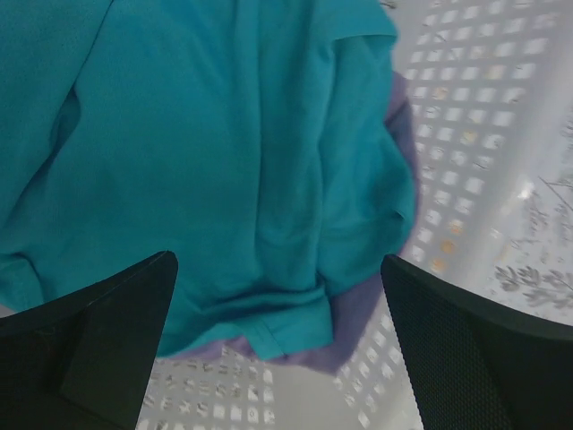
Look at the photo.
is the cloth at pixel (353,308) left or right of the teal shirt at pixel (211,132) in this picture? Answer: Right.
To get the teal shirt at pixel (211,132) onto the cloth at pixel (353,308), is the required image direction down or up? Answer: Down.
